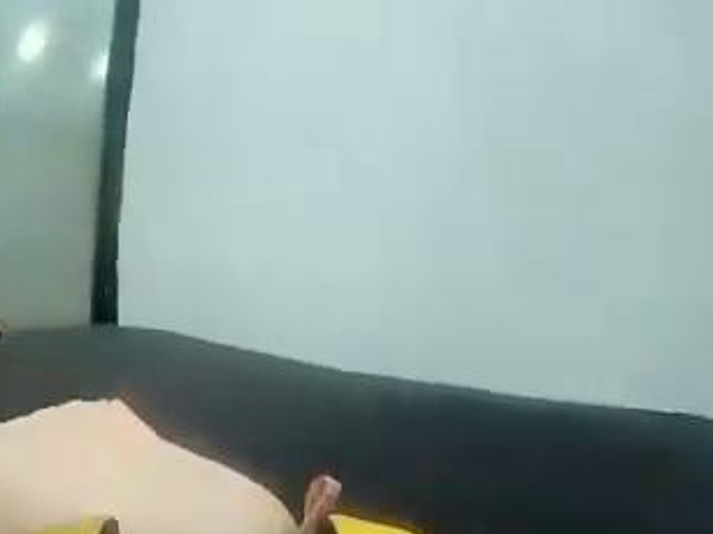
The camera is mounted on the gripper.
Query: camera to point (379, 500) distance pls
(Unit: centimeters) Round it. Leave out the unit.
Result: 27
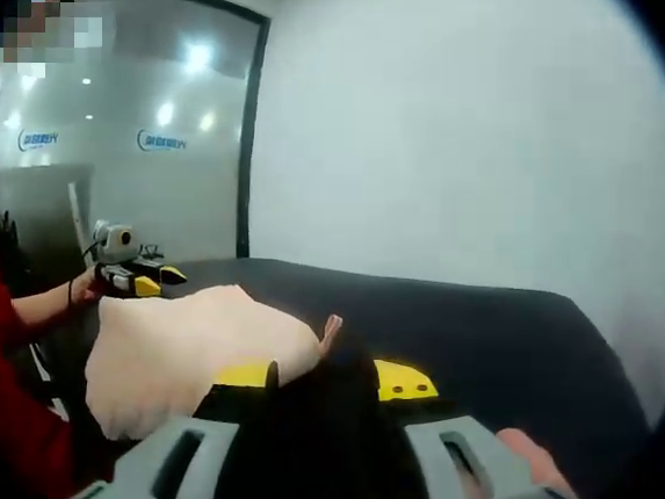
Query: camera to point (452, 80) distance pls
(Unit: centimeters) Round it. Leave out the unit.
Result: 49
